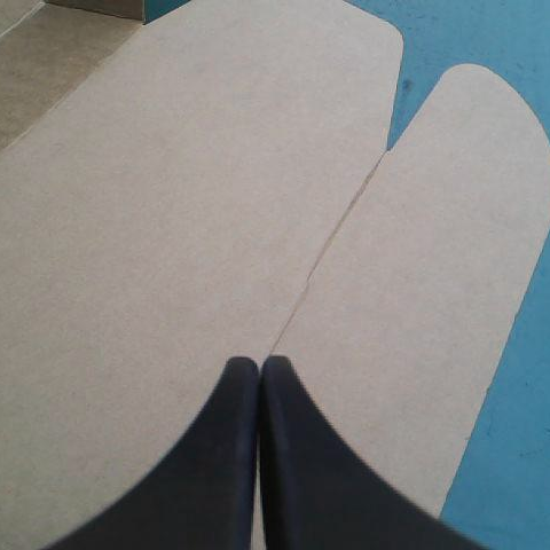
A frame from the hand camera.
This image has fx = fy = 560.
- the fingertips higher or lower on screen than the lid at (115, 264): lower
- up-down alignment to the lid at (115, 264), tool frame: down by 0.041 meters
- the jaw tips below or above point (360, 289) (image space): below
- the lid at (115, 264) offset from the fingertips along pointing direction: 0.175 meters
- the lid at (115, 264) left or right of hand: left
